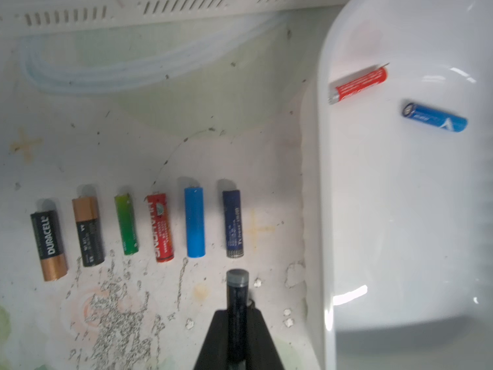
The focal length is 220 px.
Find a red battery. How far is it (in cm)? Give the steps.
Location: (157, 202)
Endpoints: (156, 194), (165, 261)
Size in pixels = √((165 − 156)² + (261 − 194)²) = 68 px
Actual size ≈ 4.6 cm
Distance = focal length × actual size / size in pixels = 220 × 4.6 / 68 = 14.9 cm
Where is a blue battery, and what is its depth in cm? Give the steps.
Location: (423, 114)
Endpoints: (403, 107), (466, 127)
Size in pixels = √((466 − 403)² + (127 − 107)²) = 66 px
Actual size ≈ 4.6 cm
Distance = focal length × actual size / size in pixels = 220 × 4.6 / 66 = 15.3 cm
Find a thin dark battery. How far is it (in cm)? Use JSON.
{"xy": [229, 195], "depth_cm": 15.9}
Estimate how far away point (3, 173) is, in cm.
16.8
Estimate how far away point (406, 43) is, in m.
0.147
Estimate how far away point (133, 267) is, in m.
0.173
